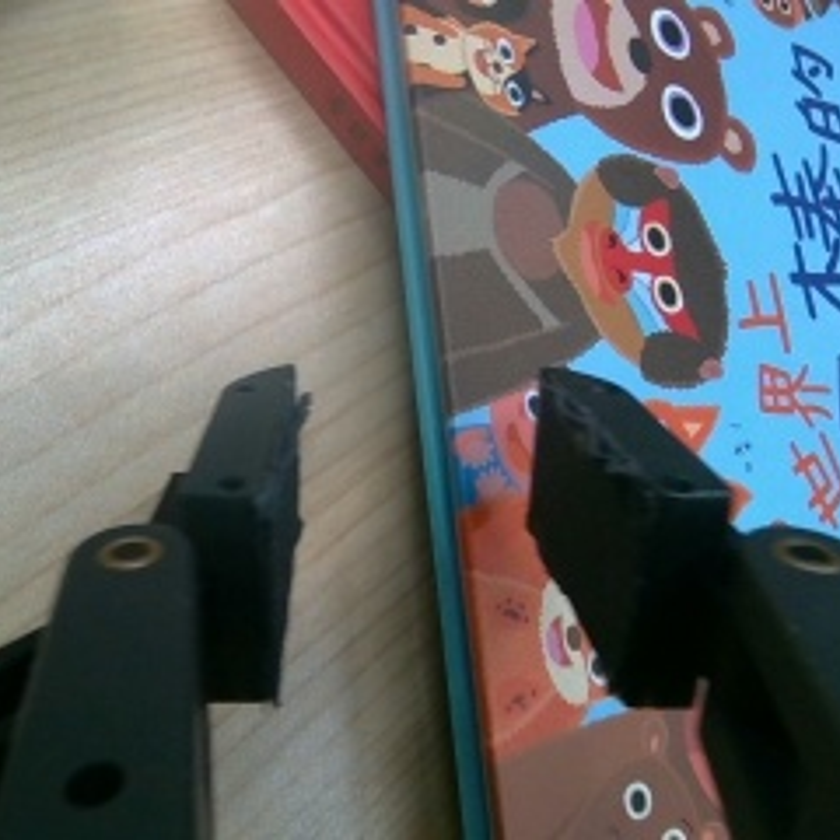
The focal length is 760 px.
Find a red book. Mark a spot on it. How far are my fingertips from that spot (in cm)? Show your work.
Where the fingertips would meet: pixel (412, 463), depth ~ 11.2 cm
Red book: pixel (316, 78), depth ~ 13.3 cm
Ahead = object depth - fingertip depth = 13.3 - 11.2 = 2.1 cm
Right of the fingertips ~ -1.5 cm
Down from the fingertips ~ -6.6 cm
Total distance = sqrt(ahead**2 + right**2 + down**2) = sqrt(2.1**2 + (-1.5)**2 + (-6.6)**2) = 7.1 cm
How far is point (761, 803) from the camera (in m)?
0.064
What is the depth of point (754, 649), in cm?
6.5
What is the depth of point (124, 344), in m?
0.113
